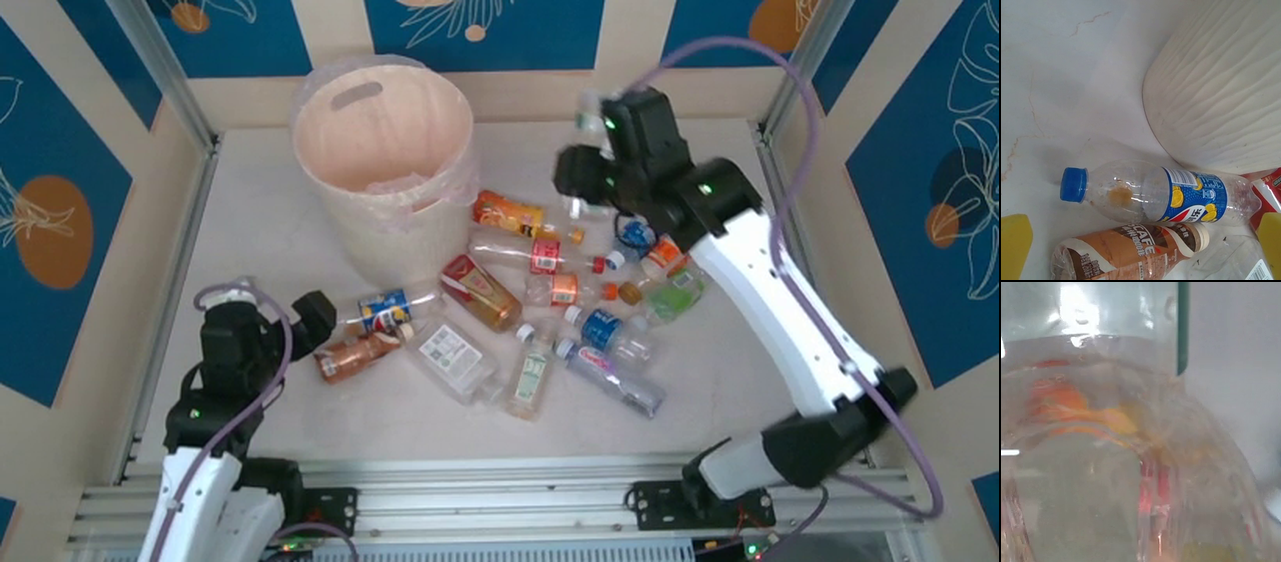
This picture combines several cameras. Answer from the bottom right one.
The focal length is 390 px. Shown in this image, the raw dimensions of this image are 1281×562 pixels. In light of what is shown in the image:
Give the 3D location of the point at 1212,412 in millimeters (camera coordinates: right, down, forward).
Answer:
(74, -10, 438)

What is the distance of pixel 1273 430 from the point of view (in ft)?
1.38

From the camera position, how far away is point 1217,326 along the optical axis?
18.51 inches

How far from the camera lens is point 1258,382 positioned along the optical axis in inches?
17.34

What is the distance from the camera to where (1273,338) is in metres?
0.45

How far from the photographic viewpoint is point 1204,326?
0.47 meters

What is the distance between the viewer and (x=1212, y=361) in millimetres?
457

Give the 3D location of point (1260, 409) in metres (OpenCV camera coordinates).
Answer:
(0.120, -0.012, 0.430)

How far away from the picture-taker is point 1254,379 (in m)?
0.44

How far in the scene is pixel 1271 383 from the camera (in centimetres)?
43.8

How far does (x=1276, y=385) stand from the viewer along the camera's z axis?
436 mm
